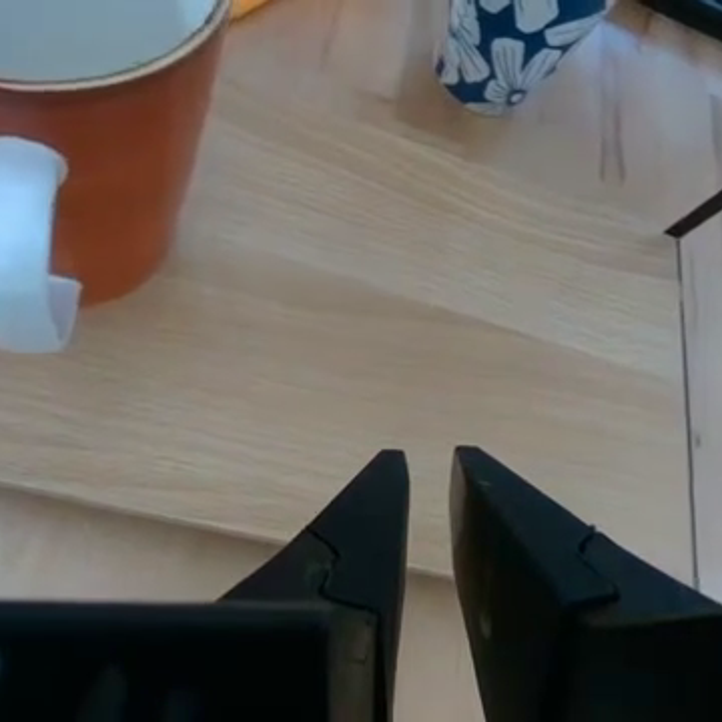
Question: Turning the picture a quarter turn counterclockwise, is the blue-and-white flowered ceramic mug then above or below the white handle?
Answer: Above.

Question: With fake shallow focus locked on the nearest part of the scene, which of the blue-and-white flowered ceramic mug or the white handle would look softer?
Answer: The blue-and-white flowered ceramic mug.

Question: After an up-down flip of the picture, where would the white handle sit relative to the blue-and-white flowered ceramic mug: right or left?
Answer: Left.

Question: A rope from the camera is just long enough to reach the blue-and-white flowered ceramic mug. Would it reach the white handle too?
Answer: Yes.

